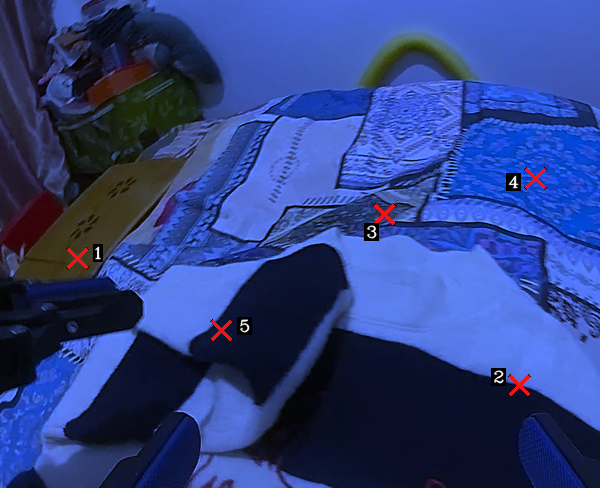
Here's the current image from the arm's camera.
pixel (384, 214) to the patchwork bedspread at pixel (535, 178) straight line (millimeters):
207
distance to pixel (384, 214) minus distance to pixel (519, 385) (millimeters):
222
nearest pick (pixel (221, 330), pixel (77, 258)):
pixel (221, 330)
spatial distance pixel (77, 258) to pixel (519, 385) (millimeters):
747
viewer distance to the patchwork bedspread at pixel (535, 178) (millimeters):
423
